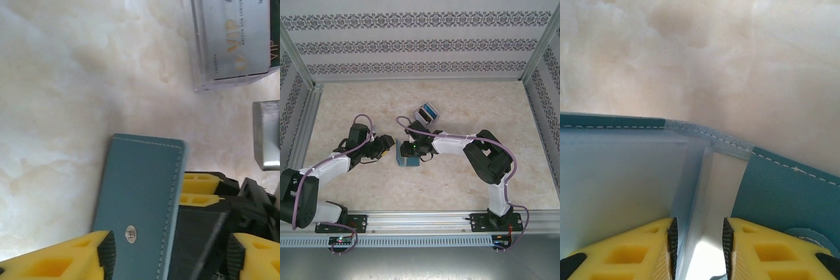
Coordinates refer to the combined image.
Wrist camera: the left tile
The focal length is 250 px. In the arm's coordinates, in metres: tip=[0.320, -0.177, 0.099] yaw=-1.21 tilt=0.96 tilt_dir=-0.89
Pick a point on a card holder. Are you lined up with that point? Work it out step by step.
Card holder: at (139, 202)
Going straight down, the gripper lands at: (54, 195)
Error right in the picture ≈ 0.025 m
Error up in the picture ≈ -0.001 m
Picture right, in the arm's axes = (cos(yaw), sin(yaw)) = (cos(-1.21), sin(-1.21)) = (0.353, -0.936)
Picture up, in the arm's axes = (-sin(yaw), cos(yaw)) = (0.936, 0.353)
Move = error right · picture right + error up · picture up = 0.025 · (0.353, -0.936) + (-0.001) · (0.936, 0.353) = (0.008, -0.024) m
Goal = tip + move = (0.320, -0.177) + (0.008, -0.024) = (0.328, -0.201) m
Length of the move = √(0.008² + (-0.024)²) = 0.025 m
Lined up (within 0.02 m)? 0.025 ≥ 0.02, so no
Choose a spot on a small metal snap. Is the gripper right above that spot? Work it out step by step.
Small metal snap: at (131, 234)
Going straight down, the gripper lands at: (54, 195)
Error right in the picture ≈ 0.020 m
Error up in the picture ≈ -0.019 m
Picture right, in the arm's axes = (cos(yaw), sin(yaw)) = (cos(-1.21), sin(-1.21)) = (0.353, -0.936)
Picture up, in the arm's axes = (-sin(yaw), cos(yaw)) = (0.936, 0.353)
Move = error right · picture right + error up · picture up = 0.020 · (0.353, -0.936) + (-0.019) · (0.936, 0.353) = (-0.011, -0.025) m
Goal = tip + move = (0.320, -0.177) + (-0.011, -0.025) = (0.309, -0.202) m
Length of the move = √((-0.011)² + (-0.025)²) = 0.027 m
Lined up (within 0.02 m)? 0.027 ≥ 0.02, so no
